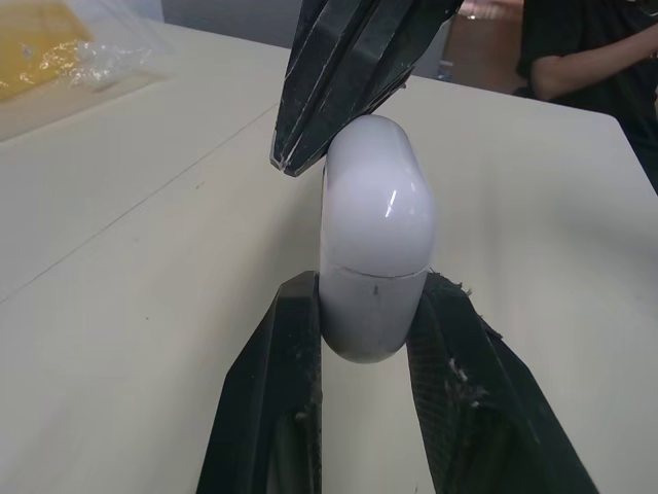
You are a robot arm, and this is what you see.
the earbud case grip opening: 2.0 cm
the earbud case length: 4.9 cm
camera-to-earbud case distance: 6.6 cm
